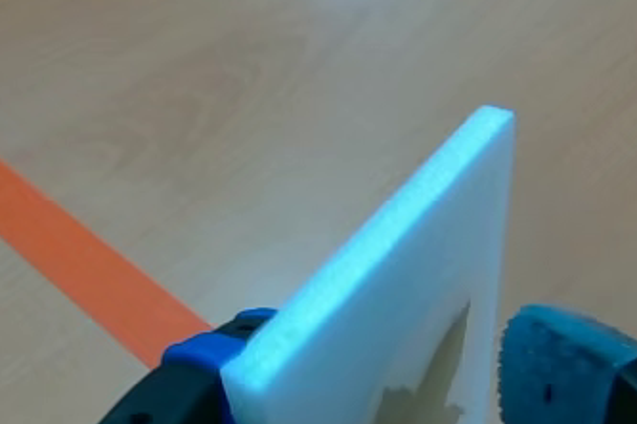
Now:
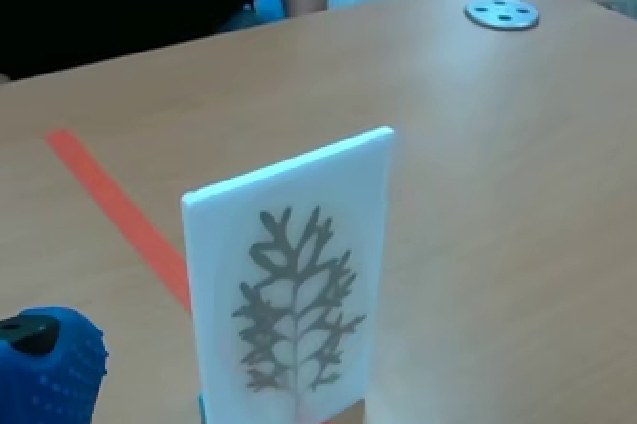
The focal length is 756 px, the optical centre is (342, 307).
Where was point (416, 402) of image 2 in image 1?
hidden
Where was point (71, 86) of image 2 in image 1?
out of view
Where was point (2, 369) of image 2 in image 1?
on the gripper
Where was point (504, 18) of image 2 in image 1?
out of view
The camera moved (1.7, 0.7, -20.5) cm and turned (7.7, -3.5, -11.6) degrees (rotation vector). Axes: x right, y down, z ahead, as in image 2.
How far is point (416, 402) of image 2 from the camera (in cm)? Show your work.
In image 1: hidden, so can't triangulate
Estimated depth: about 38.6 cm
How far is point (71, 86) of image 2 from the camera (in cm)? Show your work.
In image 1: out of view, so can't triangulate
Estimated depth: about 61.7 cm
